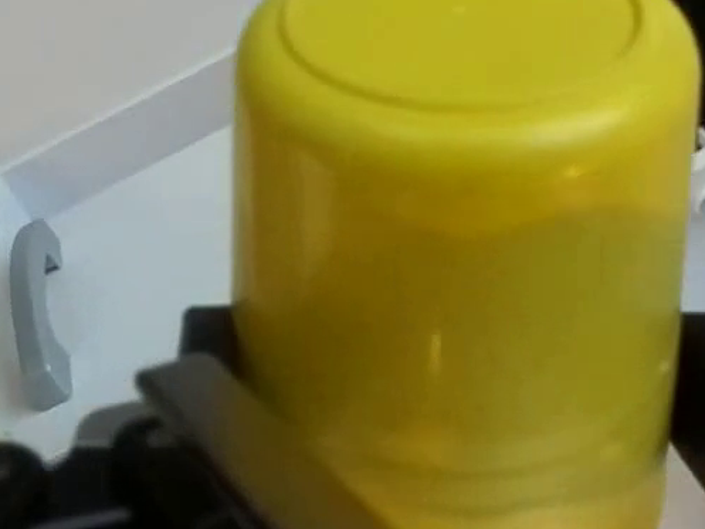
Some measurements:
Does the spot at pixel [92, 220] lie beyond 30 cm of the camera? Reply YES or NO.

YES

